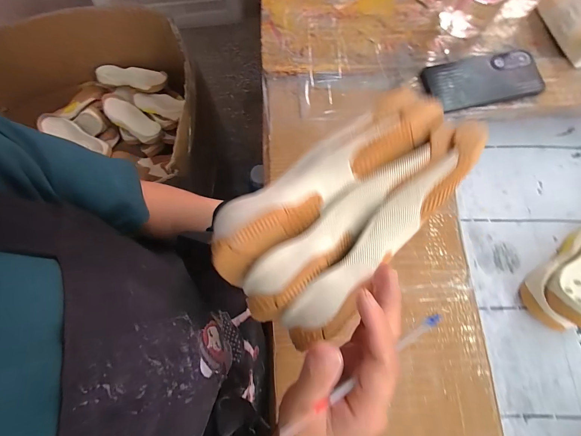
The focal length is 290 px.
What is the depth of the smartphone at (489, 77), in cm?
43.7
